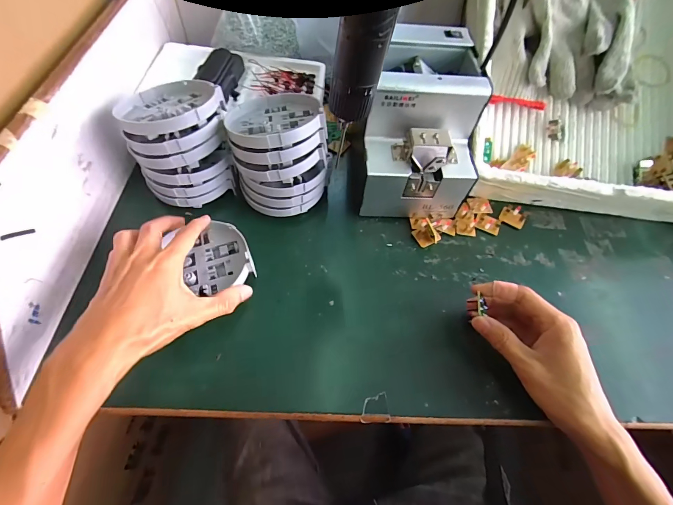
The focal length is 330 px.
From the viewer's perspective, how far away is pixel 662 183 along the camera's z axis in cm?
42.6

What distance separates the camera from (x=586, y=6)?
0.429m

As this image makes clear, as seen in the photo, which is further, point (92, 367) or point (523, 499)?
point (523, 499)

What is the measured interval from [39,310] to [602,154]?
670mm

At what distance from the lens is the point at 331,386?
342mm

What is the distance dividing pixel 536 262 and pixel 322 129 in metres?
0.299

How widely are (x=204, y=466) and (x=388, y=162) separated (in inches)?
35.64

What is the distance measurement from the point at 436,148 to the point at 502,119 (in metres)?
0.178

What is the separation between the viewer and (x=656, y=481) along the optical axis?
261 millimetres

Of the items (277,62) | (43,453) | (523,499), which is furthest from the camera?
(523,499)

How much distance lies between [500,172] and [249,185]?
0.289 metres

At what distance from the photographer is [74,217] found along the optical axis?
33.6 centimetres

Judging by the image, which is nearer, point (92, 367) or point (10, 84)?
point (92, 367)

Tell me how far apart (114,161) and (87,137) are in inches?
1.91

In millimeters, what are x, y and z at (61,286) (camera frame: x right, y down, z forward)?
(-270, 33, 327)

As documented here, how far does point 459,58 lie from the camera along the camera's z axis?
389 mm

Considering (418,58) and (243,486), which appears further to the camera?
(243,486)

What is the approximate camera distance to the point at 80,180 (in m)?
0.344

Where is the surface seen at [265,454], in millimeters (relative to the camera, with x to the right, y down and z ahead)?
(-103, 295, 486)

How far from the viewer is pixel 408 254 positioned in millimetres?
400

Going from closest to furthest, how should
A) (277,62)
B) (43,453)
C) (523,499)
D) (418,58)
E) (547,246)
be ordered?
(43,453), (418,58), (547,246), (277,62), (523,499)

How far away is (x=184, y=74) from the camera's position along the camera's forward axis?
50.2cm

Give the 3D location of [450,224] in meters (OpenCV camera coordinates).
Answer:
(0.142, -0.035, 0.413)
